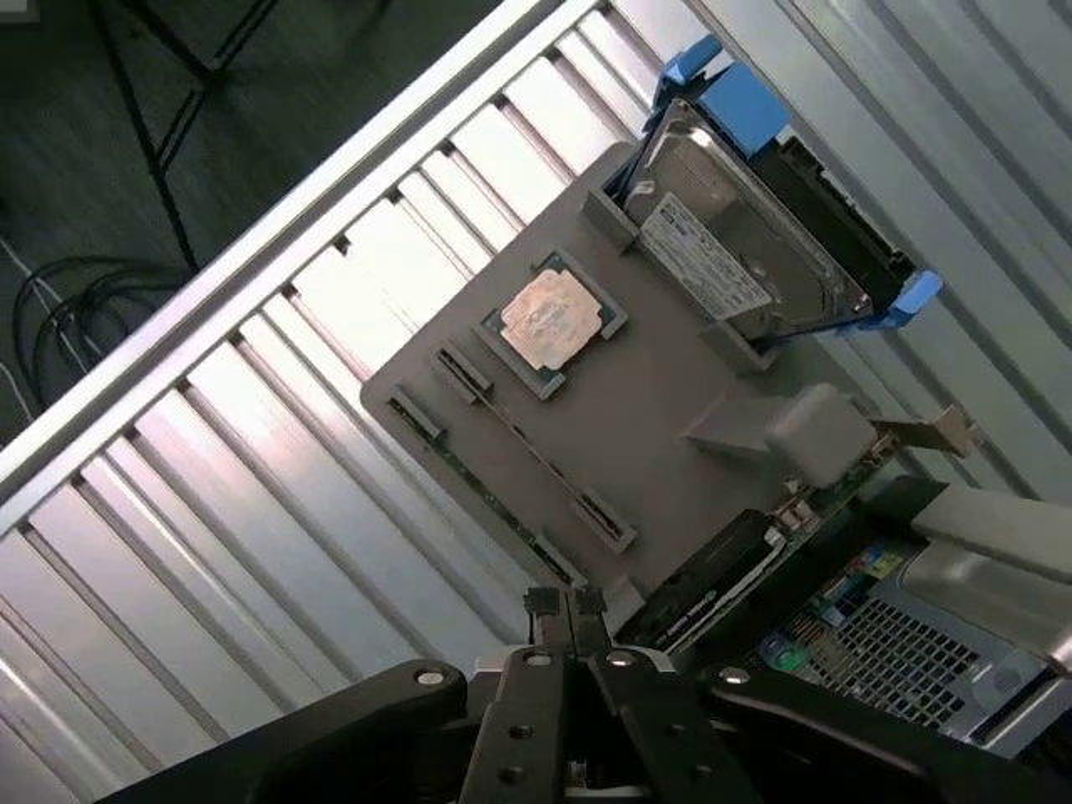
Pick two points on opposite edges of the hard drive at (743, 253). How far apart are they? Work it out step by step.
True span ≈ 10.1 cm
Endpoints: (643, 150), (817, 328)
Span in pixels = sqrt((817 - 643)^2 + (328 - 150)^2) = 249 px
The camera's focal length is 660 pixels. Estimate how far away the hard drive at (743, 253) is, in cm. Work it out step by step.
Depth = focal length * true span / span in pixels = 660 * 10.1 / 249 = 26.8 cm
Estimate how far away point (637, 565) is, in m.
0.363
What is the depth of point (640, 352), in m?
0.364
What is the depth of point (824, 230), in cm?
21.9
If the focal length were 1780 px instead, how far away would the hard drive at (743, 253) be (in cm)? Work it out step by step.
Depth = focal length * true span / span in pixels = 1780 * 10.1 / 249 = 72.2 cm
